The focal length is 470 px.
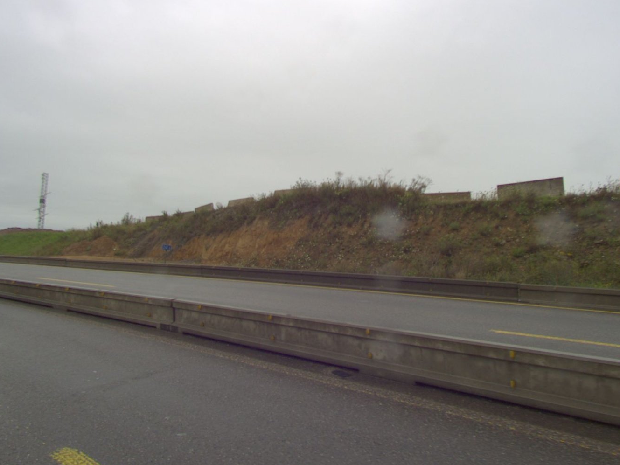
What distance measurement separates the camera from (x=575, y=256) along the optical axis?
15855 millimetres

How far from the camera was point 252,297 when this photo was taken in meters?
12.3

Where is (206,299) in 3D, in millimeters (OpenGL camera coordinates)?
(-2618, -1662, -11761)

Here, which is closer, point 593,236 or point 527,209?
point 593,236

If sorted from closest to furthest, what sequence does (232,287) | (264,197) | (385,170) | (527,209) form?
(232,287) → (527,209) → (385,170) → (264,197)

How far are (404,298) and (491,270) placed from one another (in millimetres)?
6076

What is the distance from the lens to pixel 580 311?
10034mm

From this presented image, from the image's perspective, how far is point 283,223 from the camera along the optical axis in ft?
83.3

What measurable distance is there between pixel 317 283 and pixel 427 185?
9919mm

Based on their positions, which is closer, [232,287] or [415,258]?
[232,287]

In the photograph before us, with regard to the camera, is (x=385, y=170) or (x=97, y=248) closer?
(x=385, y=170)

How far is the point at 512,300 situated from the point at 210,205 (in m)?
31.5

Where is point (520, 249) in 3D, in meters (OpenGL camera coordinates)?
(7.56, -0.58, -16.92)

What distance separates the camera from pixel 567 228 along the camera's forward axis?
17.1 metres

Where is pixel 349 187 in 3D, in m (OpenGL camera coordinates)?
(2.01, 2.25, -24.05)

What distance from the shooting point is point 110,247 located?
3869 cm

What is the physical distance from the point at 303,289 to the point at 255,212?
1549cm

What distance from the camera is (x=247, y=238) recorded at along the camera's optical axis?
28.4m

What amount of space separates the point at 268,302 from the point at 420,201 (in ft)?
41.6

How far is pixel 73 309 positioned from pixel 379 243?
13.5 meters

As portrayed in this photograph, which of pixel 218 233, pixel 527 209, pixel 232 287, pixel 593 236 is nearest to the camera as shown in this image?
pixel 232 287

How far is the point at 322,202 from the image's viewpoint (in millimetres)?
24515

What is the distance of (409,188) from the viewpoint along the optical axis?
73.9ft
